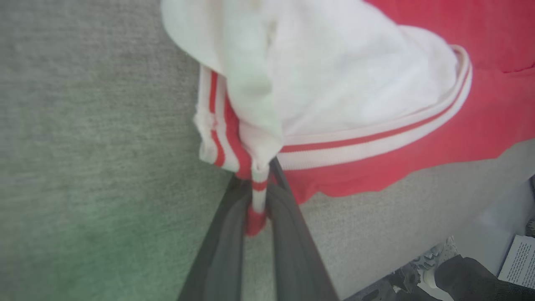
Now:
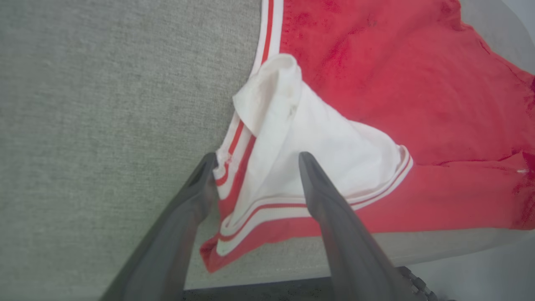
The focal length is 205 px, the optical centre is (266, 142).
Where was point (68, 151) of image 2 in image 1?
out of view
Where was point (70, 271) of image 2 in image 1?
out of view
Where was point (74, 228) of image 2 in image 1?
out of view
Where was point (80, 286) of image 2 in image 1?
out of view
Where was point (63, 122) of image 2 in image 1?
out of view
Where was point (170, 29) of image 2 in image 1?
out of view
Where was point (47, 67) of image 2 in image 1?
out of view
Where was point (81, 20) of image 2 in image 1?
out of view
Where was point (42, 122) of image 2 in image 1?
out of view
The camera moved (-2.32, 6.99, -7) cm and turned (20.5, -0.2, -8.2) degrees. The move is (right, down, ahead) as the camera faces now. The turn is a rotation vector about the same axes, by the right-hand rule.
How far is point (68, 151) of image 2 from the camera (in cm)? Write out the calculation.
Same point in image 1: out of view, so can't triangulate
Depth by eye ≈ 9.8 cm
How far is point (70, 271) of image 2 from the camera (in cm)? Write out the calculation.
Same point in image 1: out of view, so can't triangulate
Depth by eye ≈ 9.7 cm
